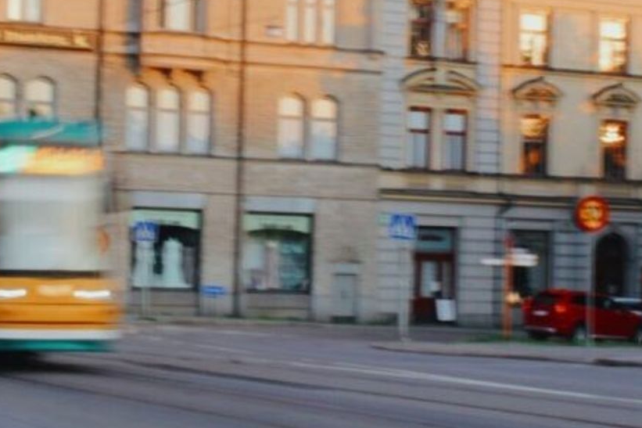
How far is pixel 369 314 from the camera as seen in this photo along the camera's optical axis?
54.9m

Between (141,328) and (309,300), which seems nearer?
(141,328)

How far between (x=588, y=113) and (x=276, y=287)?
12.2 meters

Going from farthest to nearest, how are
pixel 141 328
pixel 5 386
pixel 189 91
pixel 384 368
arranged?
pixel 189 91, pixel 141 328, pixel 384 368, pixel 5 386

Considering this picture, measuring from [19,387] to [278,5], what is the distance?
34.0 meters

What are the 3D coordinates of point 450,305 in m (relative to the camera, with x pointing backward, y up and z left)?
(-56.00, -2.81, -4.00)

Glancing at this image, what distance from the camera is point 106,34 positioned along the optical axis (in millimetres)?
51723

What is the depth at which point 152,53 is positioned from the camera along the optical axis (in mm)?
51802

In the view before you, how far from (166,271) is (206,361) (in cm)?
2488

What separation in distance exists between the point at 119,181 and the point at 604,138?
34.8 metres

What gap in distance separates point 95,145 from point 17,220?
165 cm

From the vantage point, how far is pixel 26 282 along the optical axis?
23288 mm

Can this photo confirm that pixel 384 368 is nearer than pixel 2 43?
Yes

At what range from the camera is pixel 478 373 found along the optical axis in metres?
28.0

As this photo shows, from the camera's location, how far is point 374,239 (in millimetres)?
54953

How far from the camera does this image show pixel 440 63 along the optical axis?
184ft

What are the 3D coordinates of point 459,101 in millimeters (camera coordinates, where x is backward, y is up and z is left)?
(-56420, 3525, -4330)

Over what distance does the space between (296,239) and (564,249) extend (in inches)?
360

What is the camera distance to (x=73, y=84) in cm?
5143

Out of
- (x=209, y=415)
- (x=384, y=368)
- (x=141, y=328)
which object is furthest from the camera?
(x=141, y=328)

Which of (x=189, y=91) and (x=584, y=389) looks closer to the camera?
(x=584, y=389)

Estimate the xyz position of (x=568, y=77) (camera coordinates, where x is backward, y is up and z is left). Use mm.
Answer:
(-57968, 4372, -7956)

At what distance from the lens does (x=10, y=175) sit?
23322 mm
